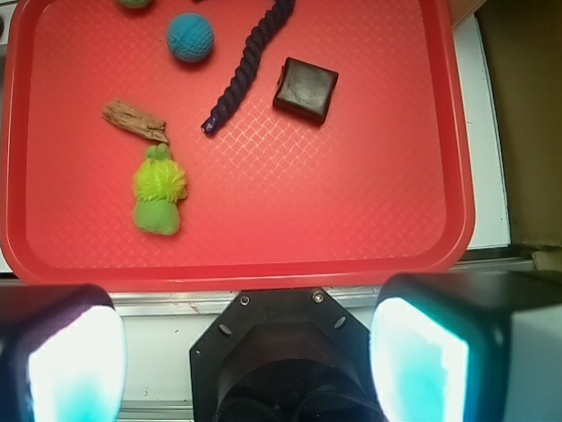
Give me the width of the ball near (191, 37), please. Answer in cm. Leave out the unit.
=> 3.9
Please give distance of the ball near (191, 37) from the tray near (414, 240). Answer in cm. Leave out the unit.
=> 25.3
